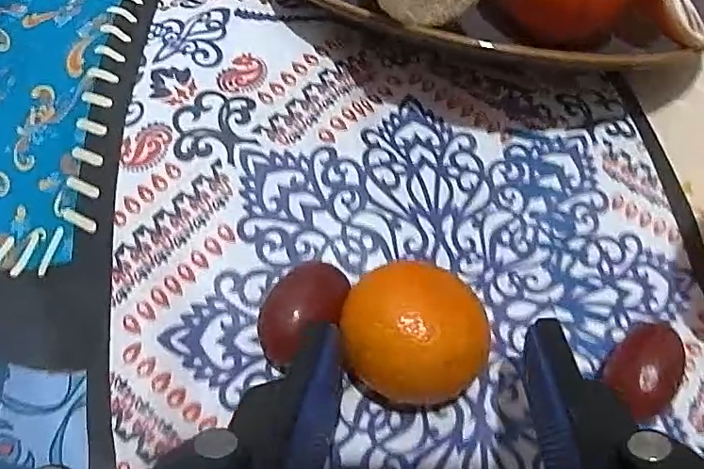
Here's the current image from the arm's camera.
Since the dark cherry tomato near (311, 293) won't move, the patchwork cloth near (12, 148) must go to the right in the image to meet it.
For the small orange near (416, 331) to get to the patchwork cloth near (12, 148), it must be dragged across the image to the left.
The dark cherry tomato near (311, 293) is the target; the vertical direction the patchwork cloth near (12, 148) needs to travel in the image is down.
